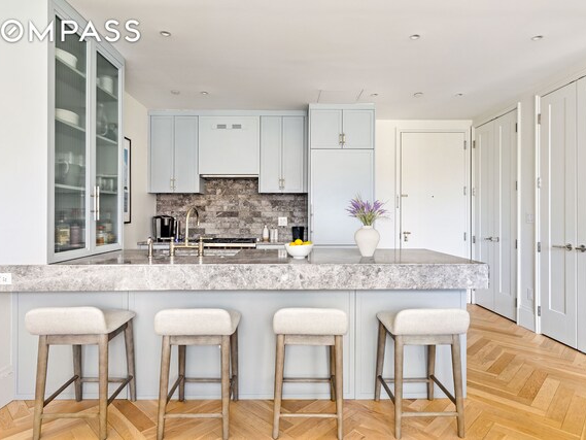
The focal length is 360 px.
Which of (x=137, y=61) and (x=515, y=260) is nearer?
(x=137, y=61)

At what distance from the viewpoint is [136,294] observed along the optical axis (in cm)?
229

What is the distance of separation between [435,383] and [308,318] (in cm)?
113

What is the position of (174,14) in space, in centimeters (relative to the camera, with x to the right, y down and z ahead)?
(-80, -138, 241)

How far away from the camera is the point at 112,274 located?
204cm

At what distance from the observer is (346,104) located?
14.0 ft

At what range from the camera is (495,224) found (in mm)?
4577

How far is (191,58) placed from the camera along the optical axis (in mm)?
3059

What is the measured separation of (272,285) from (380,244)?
129 inches

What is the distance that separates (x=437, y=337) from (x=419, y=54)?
228 centimetres

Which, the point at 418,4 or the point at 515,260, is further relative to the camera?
the point at 515,260

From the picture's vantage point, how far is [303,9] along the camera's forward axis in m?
2.36

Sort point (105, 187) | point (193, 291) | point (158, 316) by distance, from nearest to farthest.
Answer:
point (158, 316)
point (193, 291)
point (105, 187)

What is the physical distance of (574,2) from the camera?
7.58 ft

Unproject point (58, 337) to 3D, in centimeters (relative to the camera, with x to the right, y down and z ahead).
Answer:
(-124, 62, 187)

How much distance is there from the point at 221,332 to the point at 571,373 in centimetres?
276

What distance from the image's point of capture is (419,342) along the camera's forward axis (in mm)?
1965

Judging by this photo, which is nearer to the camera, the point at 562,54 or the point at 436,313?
the point at 436,313

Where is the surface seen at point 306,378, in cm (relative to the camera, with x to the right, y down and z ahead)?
(8, 96, 219)

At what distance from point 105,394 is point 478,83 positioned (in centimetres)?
410

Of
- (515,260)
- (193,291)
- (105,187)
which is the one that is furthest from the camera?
(515,260)

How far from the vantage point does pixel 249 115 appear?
14.8 feet

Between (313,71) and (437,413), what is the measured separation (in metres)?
2.84
